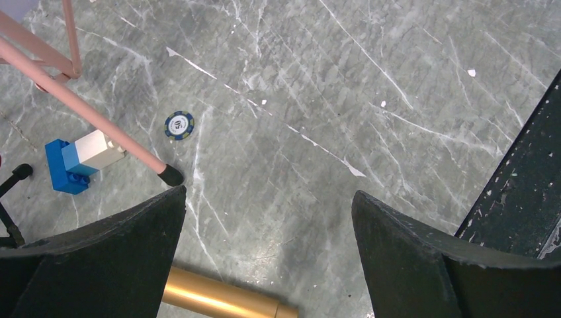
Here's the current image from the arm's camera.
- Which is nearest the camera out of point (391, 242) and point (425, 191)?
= point (391, 242)
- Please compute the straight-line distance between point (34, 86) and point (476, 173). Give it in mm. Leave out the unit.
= 604
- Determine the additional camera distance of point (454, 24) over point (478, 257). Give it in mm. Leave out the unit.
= 279
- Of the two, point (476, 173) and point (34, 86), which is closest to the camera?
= point (476, 173)
